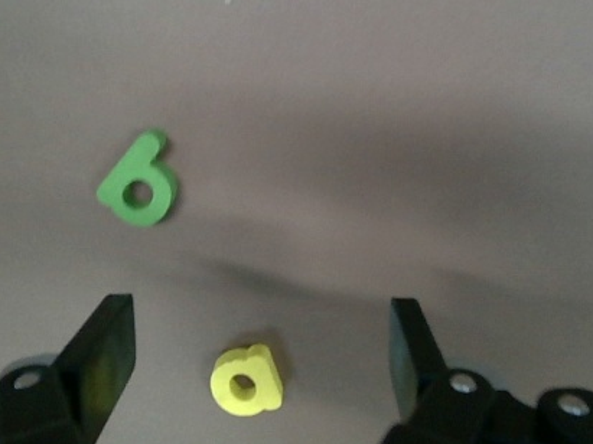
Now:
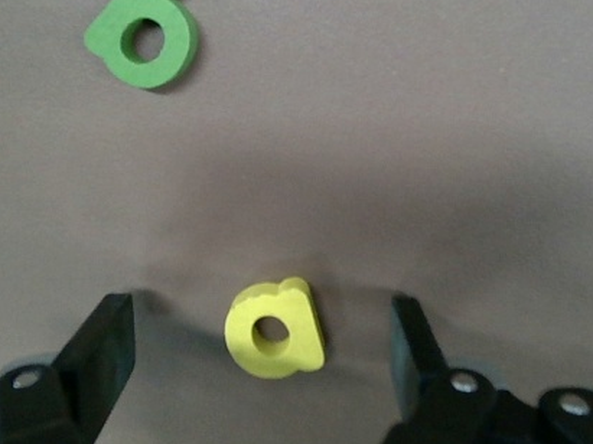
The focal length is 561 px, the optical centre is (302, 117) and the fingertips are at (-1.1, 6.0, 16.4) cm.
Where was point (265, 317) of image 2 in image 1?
[238, 375]
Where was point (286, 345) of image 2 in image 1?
[254, 393]
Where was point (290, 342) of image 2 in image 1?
[257, 391]
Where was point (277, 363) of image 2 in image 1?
[248, 406]
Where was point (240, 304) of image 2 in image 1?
[219, 367]
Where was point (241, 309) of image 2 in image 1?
[221, 370]
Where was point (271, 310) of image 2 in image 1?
[242, 370]
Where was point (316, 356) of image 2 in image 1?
[276, 400]
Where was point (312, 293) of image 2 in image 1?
[272, 354]
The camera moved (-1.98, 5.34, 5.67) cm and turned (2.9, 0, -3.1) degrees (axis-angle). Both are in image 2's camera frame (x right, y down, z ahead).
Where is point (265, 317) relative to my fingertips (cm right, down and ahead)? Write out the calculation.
In image 1: (238, 375)
Lens distortion: small
With the camera's turn undone = (238, 375) rotated by (-2.9, 0, 3.1) degrees = (221, 406)
Shift in y = 406 - 317 = 89 px
Pixels from centre = 406 - 117 = 289 px
Depth = (focal length * move down - pixels from centre * move ahead) / shift = (561 * 5.34 - 289 * 5.67) / 89 = (2995.74 - 1638.63) / 89 = 1357.11 / 89 = 15.2 cm
Right of the camera = (x - centre x) * depth / focal length = (265 - 302) * 15.2 / 561 = -1.0 cm
Down from the camera = (y - centre y) * depth / focal length = (317 - 117) * 15.2 / 561 = 5.4 cm
Offset = (right, down, depth) - fingertips = (-1.0, 5.4, 15.2) - (-1.1, 6.0, 16.4) = (0.1, -0.6, -1.2) cm
Between the fingers? yes
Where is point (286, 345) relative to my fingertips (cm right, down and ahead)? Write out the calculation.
In image 1: (254, 393)
Lens distortion: small
With the camera's turn undone = (254, 393) rotated by (-2.9, 0, 3.1) degrees = (237, 426)
Shift in y = 426 - 345 = 81 px
Pixels from centre = 426 - 117 = 309 px
Depth = (focal length * move down - pixels from centre * move ahead) / shift = (561 * 5.34 - 309 * 5.67) / 81 = (2995.74 - 1752.03) / 81 = 1243.71 / 81 = 15.4 cm
Right of the camera = (x - centre x) * depth / focal length = (286 - 302) * 15.4 / 561 = -0.4 cm
Down from the camera = (y - centre y) * depth / focal length = (345 - 117) * 15.4 / 561 = 6.3 cm
Offset = (right, down, depth) - fingertips = (-0.4, 6.3, 15.4) - (-1.1, 6.0, 16.4) = (0.7, 0.3, -1.0) cm
Between the fingers? yes
